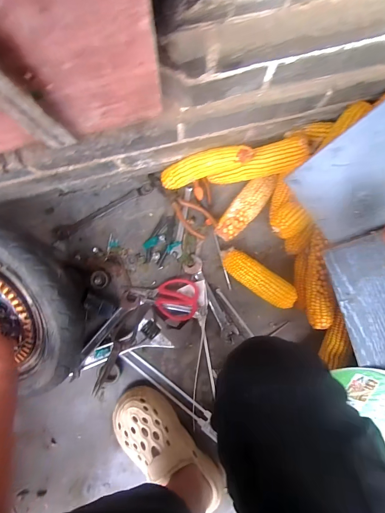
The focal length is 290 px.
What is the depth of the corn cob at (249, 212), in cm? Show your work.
Opposite edges: (273, 175), (222, 239)
Real span parallel to the image plane: about 17.3 cm
Span in the image = sqrt((273 - 222)^2 + (239 - 175)^2) = 82 px
Distance from the camera = focal length * real span / span in the image = 290 * 17.3 / 82 = 61.2 cm
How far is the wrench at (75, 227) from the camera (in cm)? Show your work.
Opposite edges: (53, 236), (153, 187)
Real span parallel to the image plane: about 24.0 cm
Span in the image = sqrt((153 - 53)^2 + (236 - 187)^2) = 111 px
Distance from the camera = focal length * real span / span in the image = 290 * 24.0 / 111 = 62.7 cm
